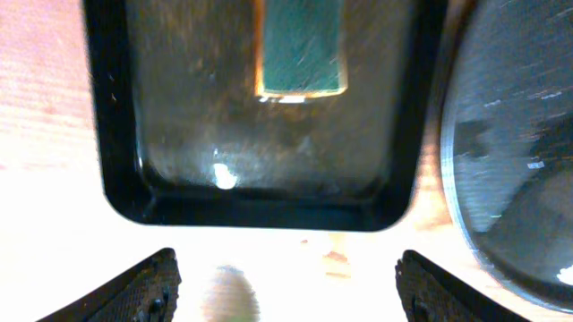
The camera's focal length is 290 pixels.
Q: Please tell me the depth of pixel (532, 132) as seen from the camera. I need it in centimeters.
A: Close to 21.5 centimeters.
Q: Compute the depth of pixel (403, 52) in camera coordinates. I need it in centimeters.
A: Roughly 19.0 centimeters from the viewpoint.
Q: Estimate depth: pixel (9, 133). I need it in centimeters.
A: I'd estimate 19.0 centimeters.
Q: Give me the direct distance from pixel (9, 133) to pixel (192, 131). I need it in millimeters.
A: It comes to 120 millimeters.
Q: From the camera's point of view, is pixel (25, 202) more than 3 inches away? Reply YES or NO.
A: YES
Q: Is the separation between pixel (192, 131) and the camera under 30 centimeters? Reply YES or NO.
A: YES
